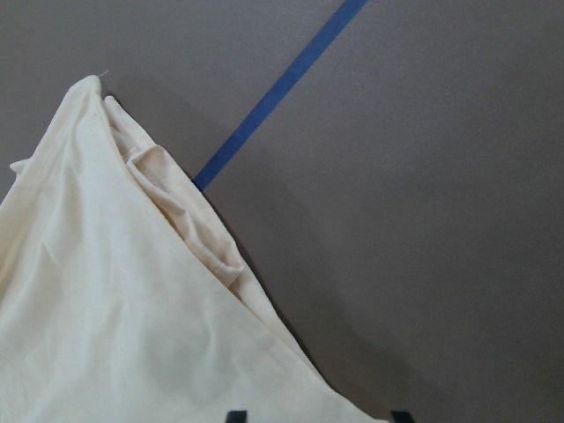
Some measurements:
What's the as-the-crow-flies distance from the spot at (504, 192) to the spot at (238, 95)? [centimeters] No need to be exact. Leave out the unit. 15
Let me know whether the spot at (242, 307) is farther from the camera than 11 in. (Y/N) N
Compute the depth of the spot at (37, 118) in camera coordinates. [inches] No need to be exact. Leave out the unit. 12
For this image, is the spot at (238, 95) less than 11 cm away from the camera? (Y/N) N
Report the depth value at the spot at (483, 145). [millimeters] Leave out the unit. 179
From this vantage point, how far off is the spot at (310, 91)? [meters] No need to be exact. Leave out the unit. 0.22
